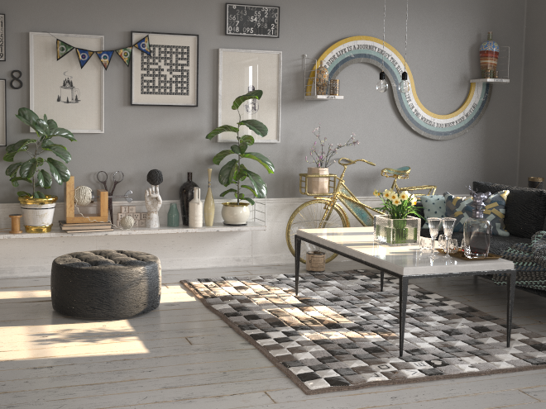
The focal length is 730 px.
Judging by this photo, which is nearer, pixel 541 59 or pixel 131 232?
pixel 131 232

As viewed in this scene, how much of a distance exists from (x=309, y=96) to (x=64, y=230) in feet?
7.89

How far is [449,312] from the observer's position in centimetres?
501

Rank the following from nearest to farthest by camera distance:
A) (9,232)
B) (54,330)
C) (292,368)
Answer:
(292,368), (54,330), (9,232)

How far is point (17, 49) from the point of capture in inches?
221

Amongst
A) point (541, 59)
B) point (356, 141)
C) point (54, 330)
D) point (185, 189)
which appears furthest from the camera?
point (541, 59)

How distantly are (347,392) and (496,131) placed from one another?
4564 mm

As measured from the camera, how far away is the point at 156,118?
6091mm

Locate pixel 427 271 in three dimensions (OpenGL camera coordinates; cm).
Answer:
(83, -36, -400)

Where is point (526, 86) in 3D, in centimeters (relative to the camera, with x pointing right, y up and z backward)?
(250, 117, -734)

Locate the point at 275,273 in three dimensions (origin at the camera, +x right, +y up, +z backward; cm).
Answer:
(1, -58, -619)

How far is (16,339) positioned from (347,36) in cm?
401

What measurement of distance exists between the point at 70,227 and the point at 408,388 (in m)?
3.10

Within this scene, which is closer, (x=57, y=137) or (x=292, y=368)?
(x=292, y=368)

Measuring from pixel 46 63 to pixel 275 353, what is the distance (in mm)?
3138

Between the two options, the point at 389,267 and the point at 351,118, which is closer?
the point at 389,267

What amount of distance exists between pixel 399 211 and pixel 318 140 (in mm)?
2111

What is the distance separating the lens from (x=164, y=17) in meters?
6.02

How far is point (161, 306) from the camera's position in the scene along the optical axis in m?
5.00

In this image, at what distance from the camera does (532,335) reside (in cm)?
452

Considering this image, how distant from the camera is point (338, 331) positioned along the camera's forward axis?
4.44 meters

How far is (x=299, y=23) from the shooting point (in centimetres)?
646

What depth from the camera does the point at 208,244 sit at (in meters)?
6.38
